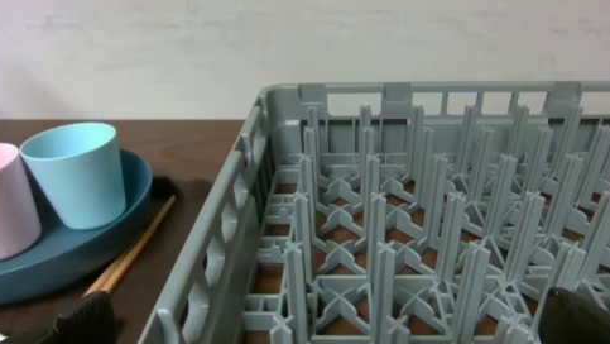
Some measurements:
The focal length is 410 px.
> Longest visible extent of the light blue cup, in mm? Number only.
98
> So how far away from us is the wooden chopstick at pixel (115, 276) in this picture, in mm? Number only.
328
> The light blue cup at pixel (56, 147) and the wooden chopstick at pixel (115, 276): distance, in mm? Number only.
143
